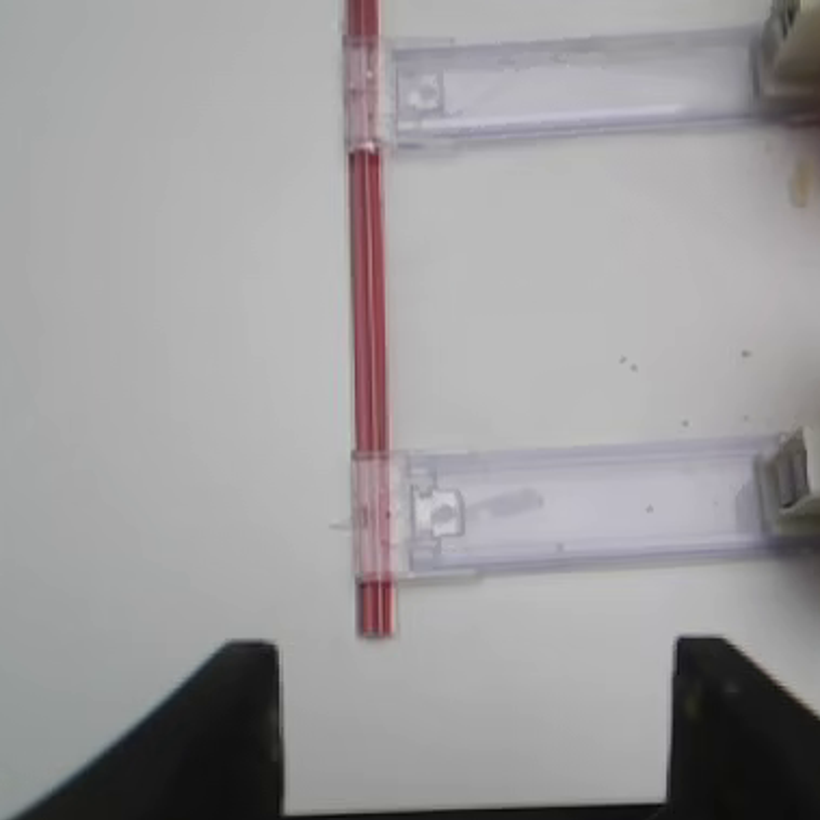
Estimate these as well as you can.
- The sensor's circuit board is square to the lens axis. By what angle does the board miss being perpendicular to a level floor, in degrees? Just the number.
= 72
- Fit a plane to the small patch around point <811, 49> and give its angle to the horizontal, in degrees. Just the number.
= 90
